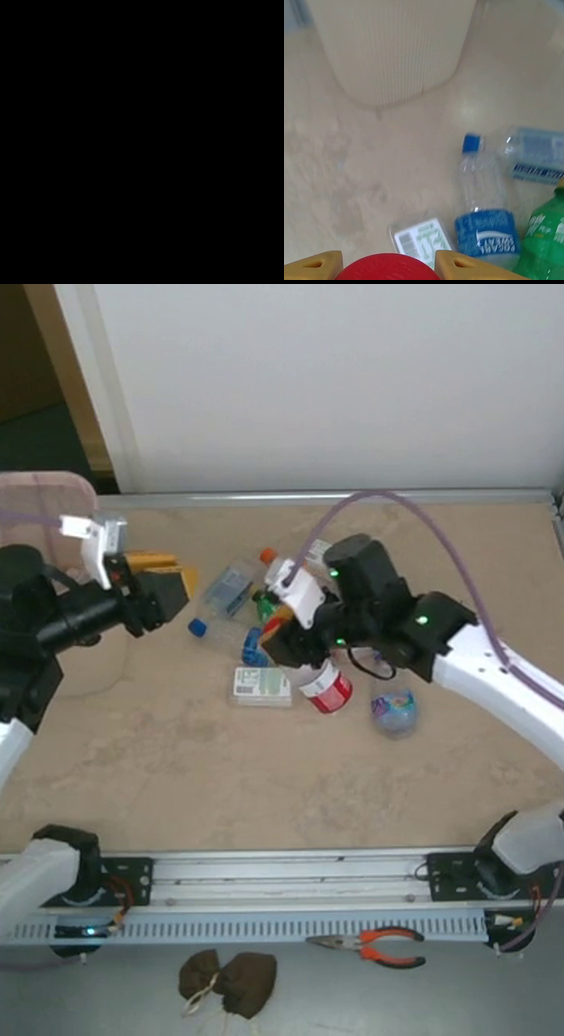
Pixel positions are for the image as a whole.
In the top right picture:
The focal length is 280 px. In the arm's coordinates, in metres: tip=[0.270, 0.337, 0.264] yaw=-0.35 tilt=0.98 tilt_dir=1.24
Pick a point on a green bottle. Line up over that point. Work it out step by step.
Green bottle: at (555, 240)
Spot straight below the gripper: (389, 264)
Error right in the image: about 0.161 m
Error up in the image: about 0.054 m
Image right, in the arm's axes = (cos(yaw), sin(yaw)) = (cos(-0.35), sin(-0.35)) = (0.939, -0.343)
Image up, in the arm's axes = (-sin(yaw), cos(yaw)) = (0.343, 0.939)
Move = error right * image right + error up * image up = 0.161 * (0.939, -0.343) + 0.054 * (0.343, 0.939) = (0.170, -0.005) m
Goal = tip + move = (0.270, 0.337) + (0.170, -0.005) = (0.440, 0.332) m
Distance to move = sqrt(0.170^2 + (-0.005)^2) = 0.170 m
Already lined up (within 0.02 m)? 0.170 >= 0.02, so no
